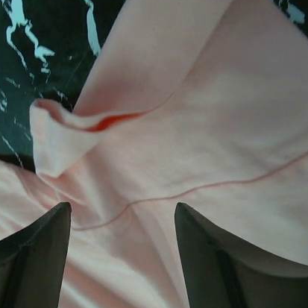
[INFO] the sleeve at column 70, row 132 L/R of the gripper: Left.
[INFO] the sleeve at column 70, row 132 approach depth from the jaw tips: 2 in.
